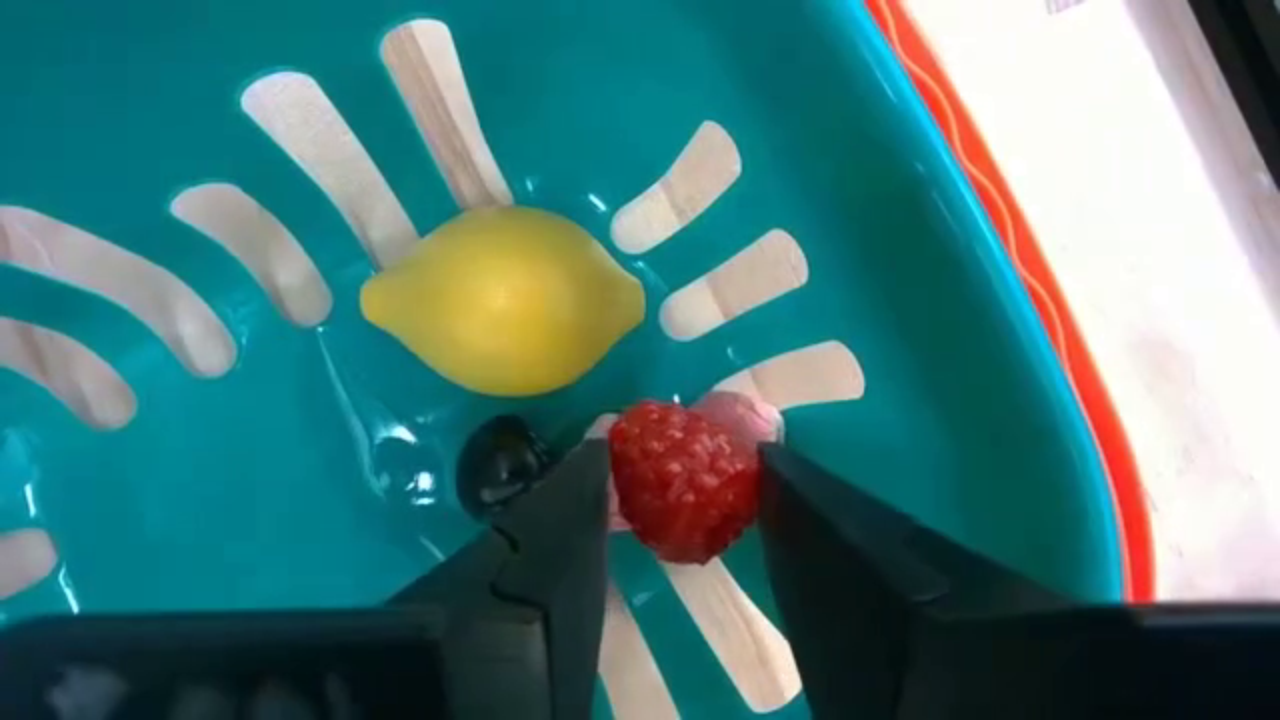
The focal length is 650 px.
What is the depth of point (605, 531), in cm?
9.1
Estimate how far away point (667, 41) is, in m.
0.120
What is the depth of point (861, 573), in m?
0.067
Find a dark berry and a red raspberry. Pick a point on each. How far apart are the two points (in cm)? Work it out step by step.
Dark berry: pixel (503, 461), depth ≈ 16.0 cm
Red raspberry: pixel (685, 493), depth ≈ 10.0 cm
Difference in the image plane ≈ 4.1 cm
Depth difference = 16.0 - 10.0 = 6.0 cm
Distance = √(difference in the image plane² + depth difference²) = √(4.1² + 6.0²) = 7.3 cm
